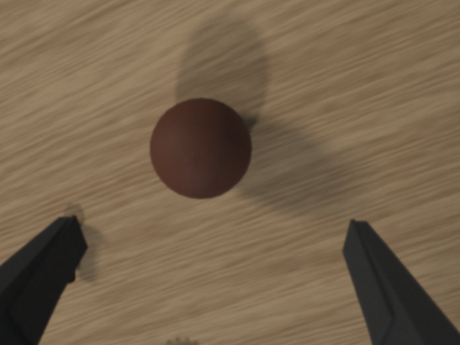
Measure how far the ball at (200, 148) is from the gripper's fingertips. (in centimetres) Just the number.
7.0
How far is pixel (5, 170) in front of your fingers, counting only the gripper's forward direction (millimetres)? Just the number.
127
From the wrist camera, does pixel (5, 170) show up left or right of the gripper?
left
